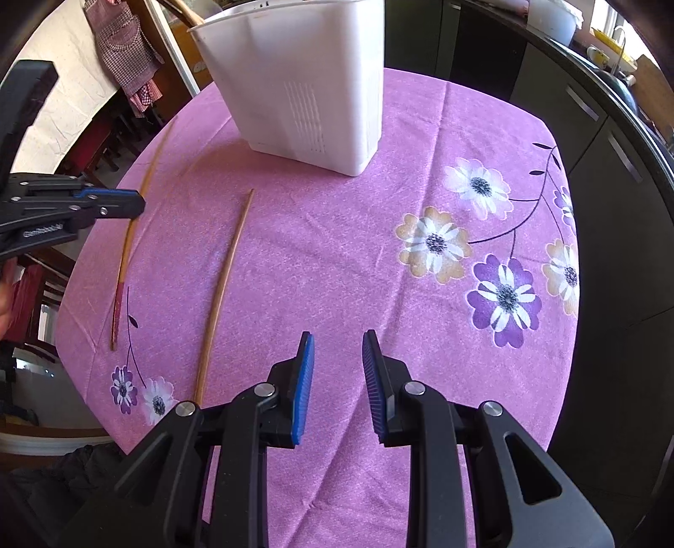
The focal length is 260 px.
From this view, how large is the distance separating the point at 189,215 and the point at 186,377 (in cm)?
15.6

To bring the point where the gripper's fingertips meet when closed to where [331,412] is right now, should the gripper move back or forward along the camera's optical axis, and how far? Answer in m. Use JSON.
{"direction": "forward", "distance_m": 0.027}

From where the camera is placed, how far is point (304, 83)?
0.444 feet

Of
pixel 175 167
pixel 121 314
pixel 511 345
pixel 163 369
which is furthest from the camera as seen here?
pixel 175 167

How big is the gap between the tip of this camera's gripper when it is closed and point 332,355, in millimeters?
44

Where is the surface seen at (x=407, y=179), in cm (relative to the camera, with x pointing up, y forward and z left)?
(8.7, 21.3, -6.5)

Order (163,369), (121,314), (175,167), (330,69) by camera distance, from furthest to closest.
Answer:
(175,167) → (121,314) → (163,369) → (330,69)

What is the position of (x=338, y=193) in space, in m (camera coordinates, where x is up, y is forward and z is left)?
(0.072, 0.215, -0.003)

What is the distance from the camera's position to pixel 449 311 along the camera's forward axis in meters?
0.171

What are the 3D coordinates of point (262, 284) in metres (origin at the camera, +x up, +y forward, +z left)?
(-0.005, 0.193, 0.055)

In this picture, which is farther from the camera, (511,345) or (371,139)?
(371,139)

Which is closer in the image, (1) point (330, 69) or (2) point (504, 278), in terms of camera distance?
(1) point (330, 69)

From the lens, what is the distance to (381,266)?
0.617 ft

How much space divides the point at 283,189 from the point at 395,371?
18.8 cm

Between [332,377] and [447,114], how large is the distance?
0.308 meters

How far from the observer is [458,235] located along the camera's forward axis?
19.0 cm

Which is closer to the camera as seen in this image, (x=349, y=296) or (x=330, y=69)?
(x=330, y=69)

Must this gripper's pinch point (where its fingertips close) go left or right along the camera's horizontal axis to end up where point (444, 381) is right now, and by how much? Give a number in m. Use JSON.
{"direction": "right", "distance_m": 0.073}

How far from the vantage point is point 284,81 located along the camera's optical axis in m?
0.139

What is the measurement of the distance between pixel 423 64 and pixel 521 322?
1785 mm

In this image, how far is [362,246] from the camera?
195mm

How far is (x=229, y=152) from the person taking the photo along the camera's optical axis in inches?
9.96

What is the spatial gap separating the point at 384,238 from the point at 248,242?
111mm

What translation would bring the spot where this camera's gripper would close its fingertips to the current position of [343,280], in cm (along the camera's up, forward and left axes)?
(3.5, 5.9, -0.5)

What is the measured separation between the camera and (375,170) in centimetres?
22.0

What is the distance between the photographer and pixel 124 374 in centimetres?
17.7

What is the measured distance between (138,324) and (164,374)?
0.059 m
